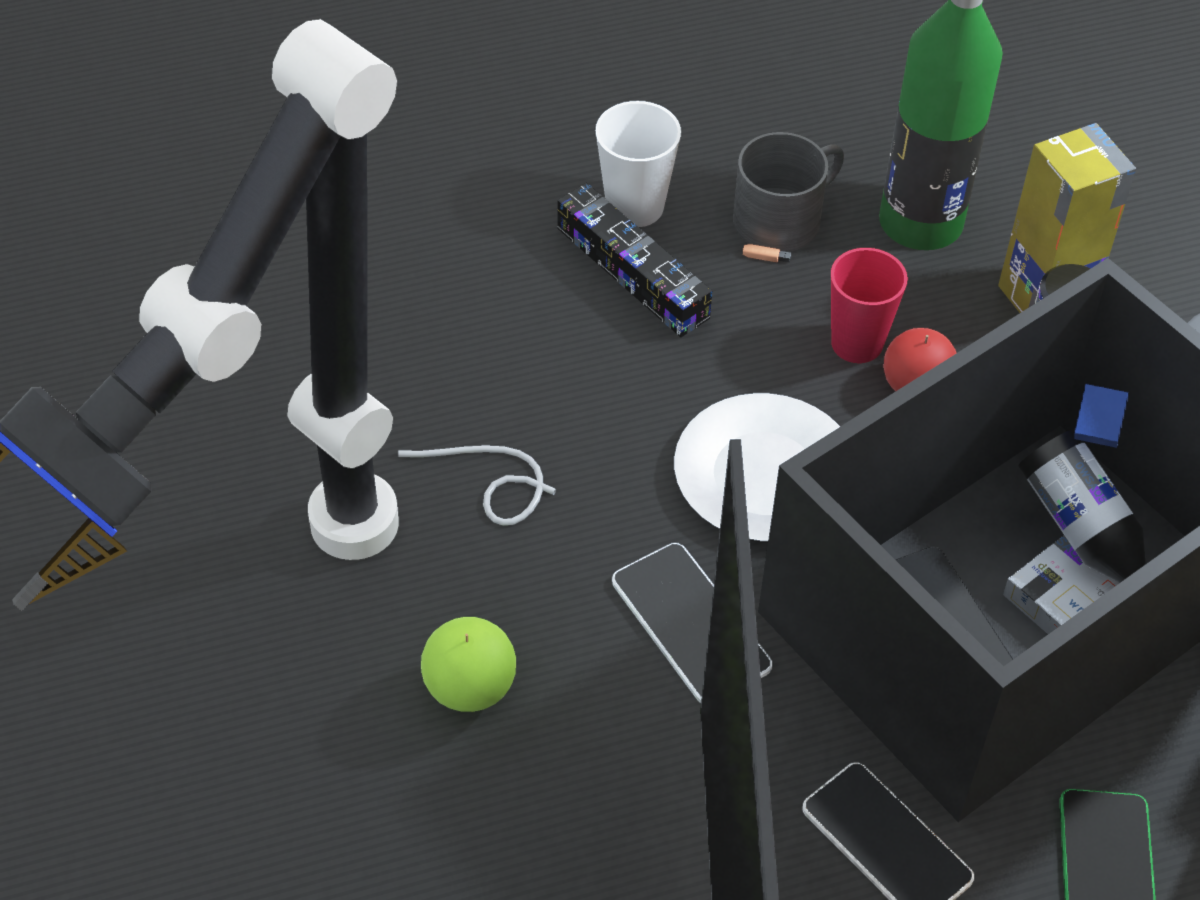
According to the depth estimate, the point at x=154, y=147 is 2.20 m from the camera.
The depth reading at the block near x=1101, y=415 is 1.82 m.
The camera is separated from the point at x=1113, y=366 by 1.88 m.
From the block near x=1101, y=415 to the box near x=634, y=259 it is 0.50 m.
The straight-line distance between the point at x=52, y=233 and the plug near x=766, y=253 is 0.73 m.
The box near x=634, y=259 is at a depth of 2.06 m.
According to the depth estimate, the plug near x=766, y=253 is 2.11 m from the camera.
